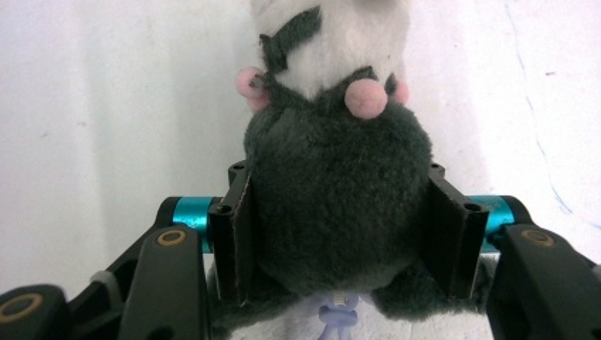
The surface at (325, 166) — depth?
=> 6.5 cm.
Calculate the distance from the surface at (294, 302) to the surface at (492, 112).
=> 11.7 cm.
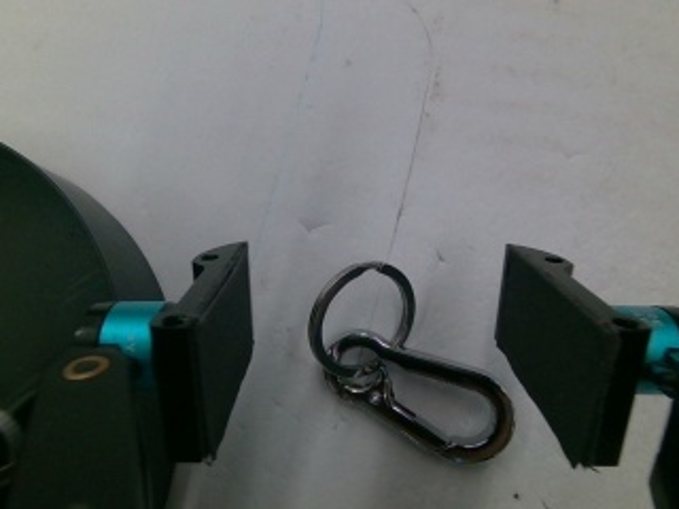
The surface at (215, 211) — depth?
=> 13.0 cm.
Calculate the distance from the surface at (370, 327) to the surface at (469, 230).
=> 3.8 cm.
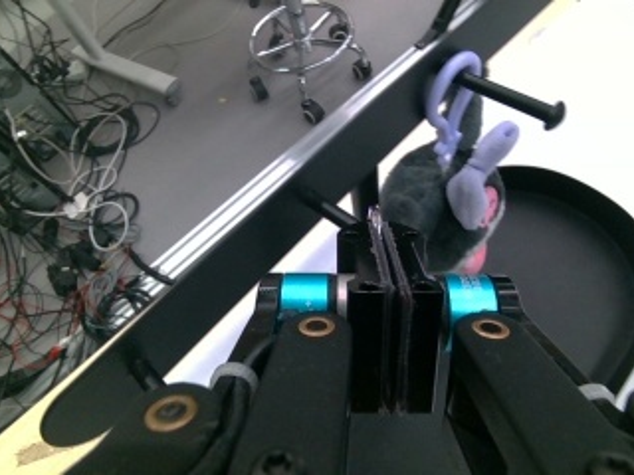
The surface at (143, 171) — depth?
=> 129.1 cm.
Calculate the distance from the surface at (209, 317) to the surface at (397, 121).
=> 8.5 cm.
